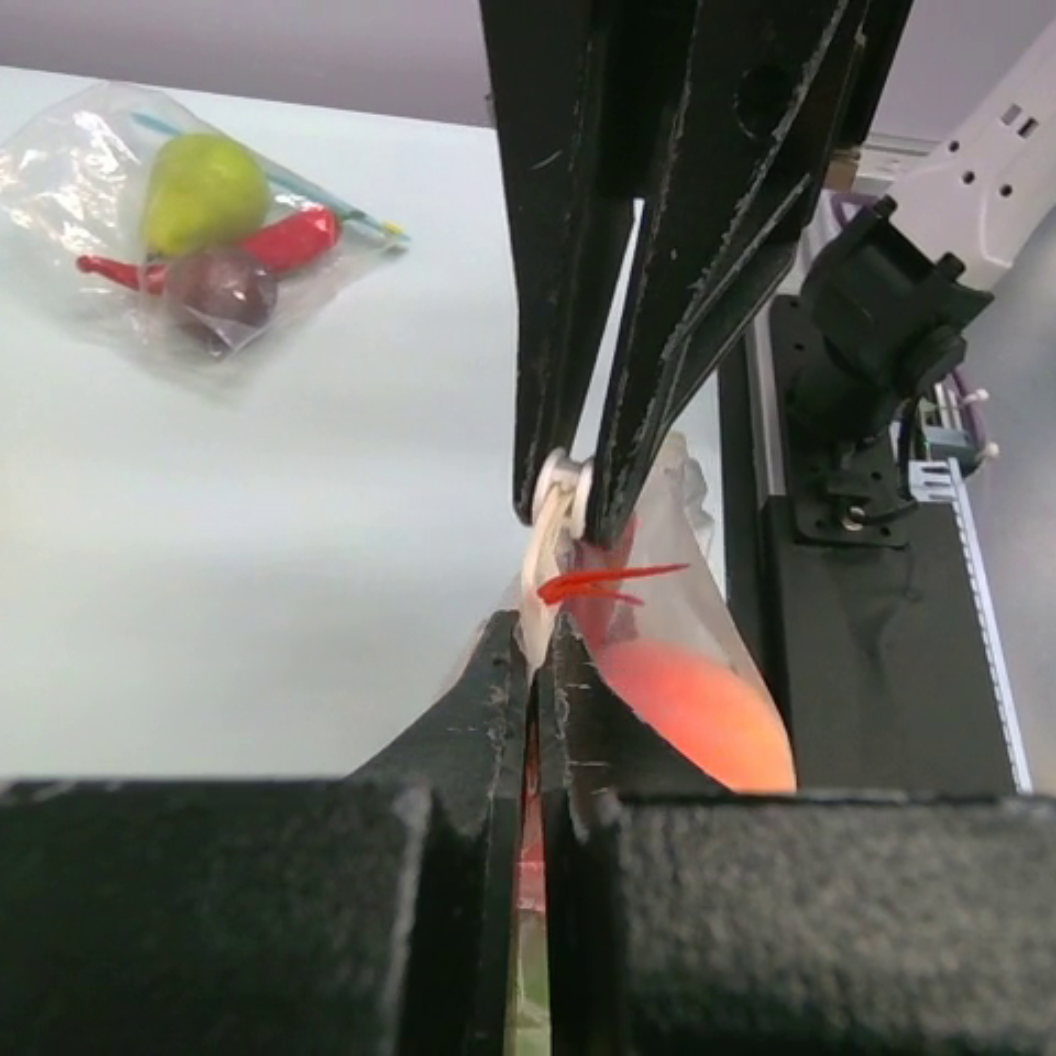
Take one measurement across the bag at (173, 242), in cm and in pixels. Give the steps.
Actual span ≈ 14.3 cm
Opposite edges: (122, 332), (232, 139)
Span in the image = √((232 - 122)² + (332 - 139)²) = 222 px
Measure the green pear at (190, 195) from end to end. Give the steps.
Actual span ≈ 7.4 cm
Opposite edges: (148, 195), (269, 195)
Span in the image = 269 - 148 = 121 px
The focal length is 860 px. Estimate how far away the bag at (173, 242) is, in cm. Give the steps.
Distance from the camera = focal length · actual span / span in the image = 860 · 14.3 / 222 = 55.4 cm
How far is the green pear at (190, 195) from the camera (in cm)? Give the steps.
Distance from the camera = focal length · actual span / span in the image = 860 · 7.4 / 121 = 52.6 cm
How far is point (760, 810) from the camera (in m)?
0.034
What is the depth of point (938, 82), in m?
0.681
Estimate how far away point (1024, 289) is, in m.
0.648
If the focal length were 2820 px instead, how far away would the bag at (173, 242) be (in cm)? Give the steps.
Distance from the camera = focal length · actual span / span in the image = 2820 · 14.3 / 222 = 181.6 cm
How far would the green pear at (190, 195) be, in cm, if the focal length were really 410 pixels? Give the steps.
Distance from the camera = focal length · actual span / span in the image = 410 · 7.4 / 121 = 25.1 cm
